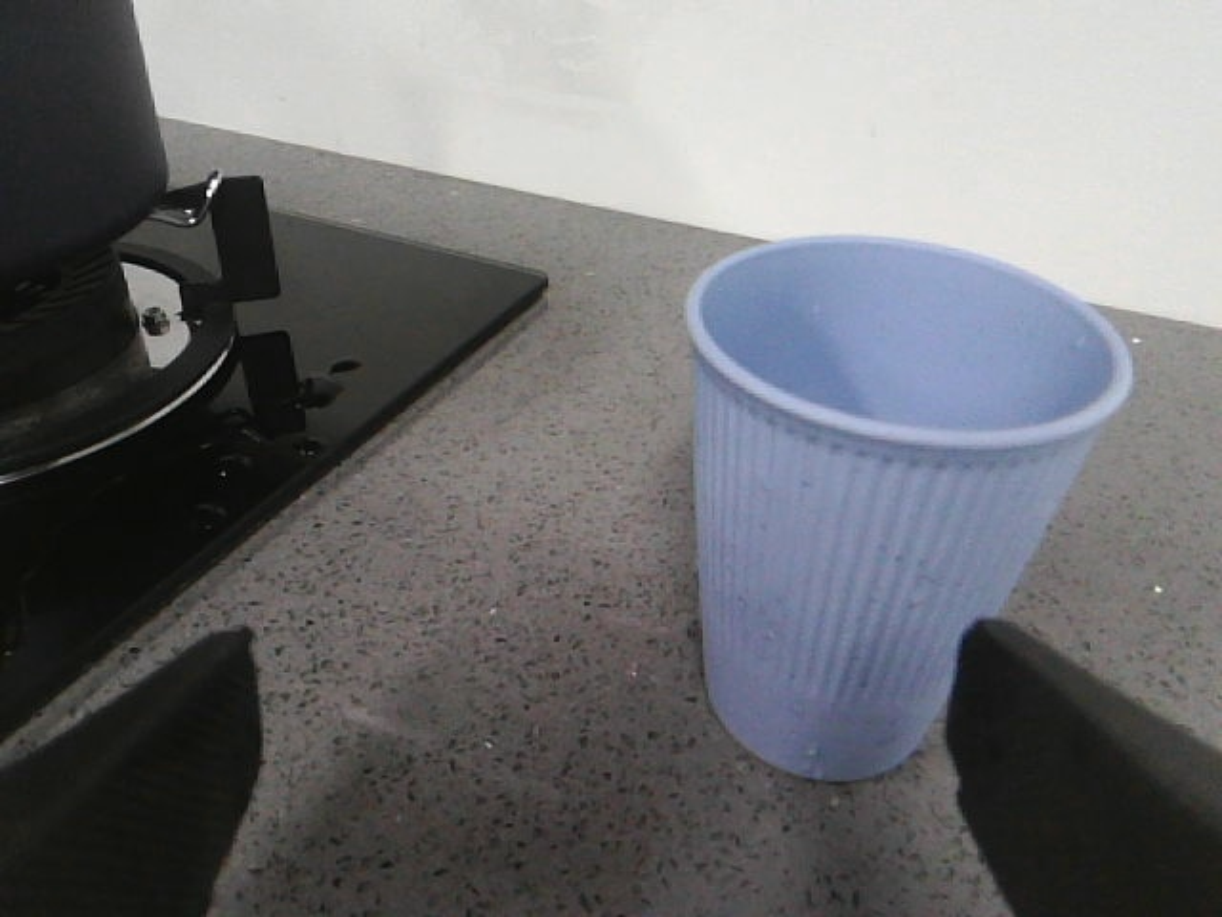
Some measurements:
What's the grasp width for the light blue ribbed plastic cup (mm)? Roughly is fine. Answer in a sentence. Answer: The width of the light blue ribbed plastic cup is 70 mm.
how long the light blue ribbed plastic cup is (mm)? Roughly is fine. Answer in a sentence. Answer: At its longest, the light blue ribbed plastic cup measures roughly 117 mm.
